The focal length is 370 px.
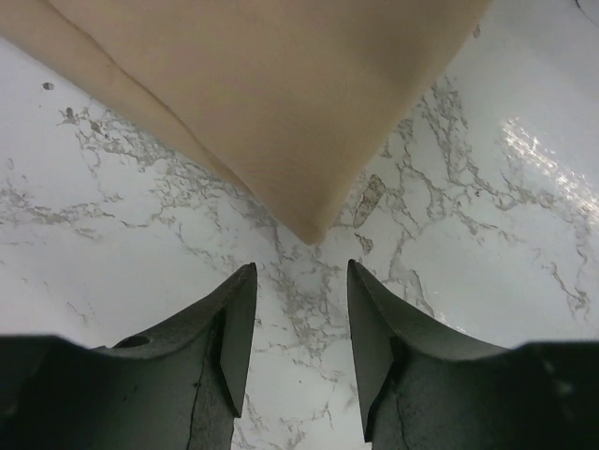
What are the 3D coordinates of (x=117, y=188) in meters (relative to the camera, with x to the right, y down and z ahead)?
(-0.105, -0.021, 0.205)

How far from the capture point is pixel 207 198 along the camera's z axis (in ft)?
0.637

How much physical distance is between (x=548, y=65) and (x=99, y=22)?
202mm

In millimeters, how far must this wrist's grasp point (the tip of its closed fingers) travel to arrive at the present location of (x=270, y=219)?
49

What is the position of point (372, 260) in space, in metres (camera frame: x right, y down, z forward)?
(0.034, 0.017, 0.181)

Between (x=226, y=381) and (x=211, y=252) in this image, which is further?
(x=211, y=252)

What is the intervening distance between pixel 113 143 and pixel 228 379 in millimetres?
160

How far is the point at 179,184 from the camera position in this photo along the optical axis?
19.6 cm

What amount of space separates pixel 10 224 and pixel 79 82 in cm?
10.4

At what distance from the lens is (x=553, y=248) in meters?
0.163

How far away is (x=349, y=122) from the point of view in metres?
0.149

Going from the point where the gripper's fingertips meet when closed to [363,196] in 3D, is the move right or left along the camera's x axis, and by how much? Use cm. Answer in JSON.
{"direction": "right", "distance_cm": 3.0}

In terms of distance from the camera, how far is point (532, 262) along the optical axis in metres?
0.166

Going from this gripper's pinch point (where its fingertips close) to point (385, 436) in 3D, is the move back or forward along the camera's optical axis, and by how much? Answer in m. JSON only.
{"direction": "back", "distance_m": 0.066}

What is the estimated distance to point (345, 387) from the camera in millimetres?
197

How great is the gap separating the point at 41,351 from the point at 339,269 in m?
0.158

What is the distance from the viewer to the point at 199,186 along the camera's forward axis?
194 mm

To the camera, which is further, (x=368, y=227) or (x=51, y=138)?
(x=51, y=138)

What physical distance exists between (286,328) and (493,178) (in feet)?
0.414

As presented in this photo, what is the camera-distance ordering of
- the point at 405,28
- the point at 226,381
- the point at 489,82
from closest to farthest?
the point at 226,381 → the point at 405,28 → the point at 489,82

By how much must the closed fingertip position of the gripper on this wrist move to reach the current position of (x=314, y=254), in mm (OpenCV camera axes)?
(7, -4, 38)

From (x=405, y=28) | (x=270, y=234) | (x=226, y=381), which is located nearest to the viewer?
(x=226, y=381)

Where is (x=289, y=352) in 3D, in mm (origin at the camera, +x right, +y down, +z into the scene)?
(-8, 69, 200)

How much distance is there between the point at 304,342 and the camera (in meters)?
0.197

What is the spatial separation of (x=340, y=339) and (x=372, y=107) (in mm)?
117

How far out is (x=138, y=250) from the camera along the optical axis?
209 mm
